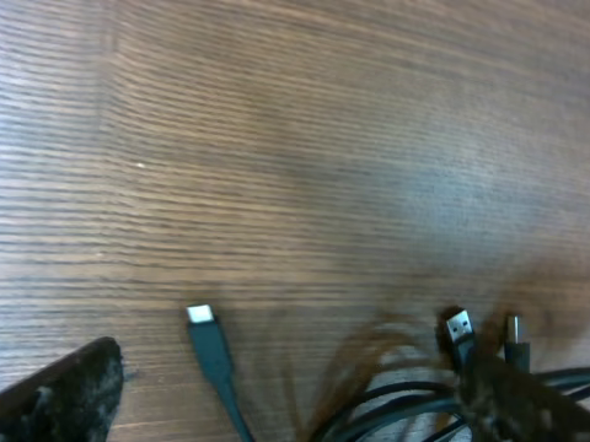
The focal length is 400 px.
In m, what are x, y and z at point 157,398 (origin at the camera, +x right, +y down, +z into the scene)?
(-0.051, 0.066, 0.147)

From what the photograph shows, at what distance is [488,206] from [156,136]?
14.5 centimetres

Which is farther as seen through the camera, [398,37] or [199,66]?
[398,37]

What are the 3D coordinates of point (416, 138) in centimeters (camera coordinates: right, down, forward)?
(5.0, -3.4, 16.3)

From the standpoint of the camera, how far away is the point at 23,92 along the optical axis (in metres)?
0.118

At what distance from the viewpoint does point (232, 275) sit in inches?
5.83

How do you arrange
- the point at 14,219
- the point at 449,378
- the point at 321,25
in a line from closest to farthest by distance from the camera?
1. the point at 14,219
2. the point at 321,25
3. the point at 449,378

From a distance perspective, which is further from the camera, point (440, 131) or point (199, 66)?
point (440, 131)

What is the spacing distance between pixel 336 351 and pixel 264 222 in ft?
0.213

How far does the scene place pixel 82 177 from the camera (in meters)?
0.127

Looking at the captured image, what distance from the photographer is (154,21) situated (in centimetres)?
12.6

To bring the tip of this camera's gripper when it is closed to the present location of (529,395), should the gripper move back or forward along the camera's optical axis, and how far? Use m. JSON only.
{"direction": "back", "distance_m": 0.025}

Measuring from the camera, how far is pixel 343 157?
0.507 ft

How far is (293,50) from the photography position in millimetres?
142

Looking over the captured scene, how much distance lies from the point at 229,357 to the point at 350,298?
0.054 metres

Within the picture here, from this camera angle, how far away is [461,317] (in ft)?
0.606

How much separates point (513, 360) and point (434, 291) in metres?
0.059

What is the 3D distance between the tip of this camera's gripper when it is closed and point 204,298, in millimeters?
61

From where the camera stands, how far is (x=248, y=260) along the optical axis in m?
0.149

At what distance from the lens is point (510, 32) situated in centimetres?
17.0

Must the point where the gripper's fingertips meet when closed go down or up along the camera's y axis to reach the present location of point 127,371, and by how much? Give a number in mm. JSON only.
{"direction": "down", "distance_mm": 20}

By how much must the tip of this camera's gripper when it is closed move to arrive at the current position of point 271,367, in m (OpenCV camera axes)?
(-0.009, 0.025, 0.065)

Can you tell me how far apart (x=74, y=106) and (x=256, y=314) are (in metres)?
0.095

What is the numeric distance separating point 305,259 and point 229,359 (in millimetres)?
48

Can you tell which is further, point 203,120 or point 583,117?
point 583,117

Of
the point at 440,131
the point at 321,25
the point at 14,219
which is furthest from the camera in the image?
the point at 440,131

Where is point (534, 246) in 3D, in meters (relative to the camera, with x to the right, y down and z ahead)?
(0.118, 0.012, 0.195)
